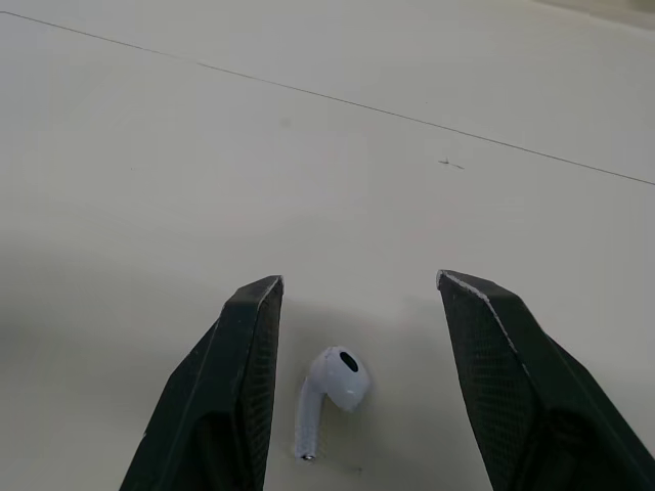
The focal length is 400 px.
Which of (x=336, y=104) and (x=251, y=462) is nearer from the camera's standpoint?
(x=251, y=462)

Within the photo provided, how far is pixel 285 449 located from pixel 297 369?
0.071 feet

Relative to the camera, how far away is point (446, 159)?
0.19 m

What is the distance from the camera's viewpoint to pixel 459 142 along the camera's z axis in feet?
0.65

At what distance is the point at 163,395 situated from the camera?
6.5 cm

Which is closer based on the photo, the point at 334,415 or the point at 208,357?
the point at 208,357

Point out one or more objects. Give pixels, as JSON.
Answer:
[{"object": "table", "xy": [308, 123]}]

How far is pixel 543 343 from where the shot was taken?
0.07m

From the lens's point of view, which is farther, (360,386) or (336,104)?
(336,104)

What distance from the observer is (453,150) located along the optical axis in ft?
0.64

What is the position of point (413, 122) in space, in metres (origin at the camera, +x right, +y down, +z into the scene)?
(0.043, -0.064, 0.205)

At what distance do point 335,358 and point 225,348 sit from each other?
48 millimetres

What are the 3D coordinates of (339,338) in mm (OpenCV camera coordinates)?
(3, 28, 123)

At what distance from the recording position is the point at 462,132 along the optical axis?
0.20 metres

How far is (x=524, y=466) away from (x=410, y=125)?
0.558 ft

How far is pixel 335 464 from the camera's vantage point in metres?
0.11

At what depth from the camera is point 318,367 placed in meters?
0.11

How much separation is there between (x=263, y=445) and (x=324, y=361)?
3.6 centimetres
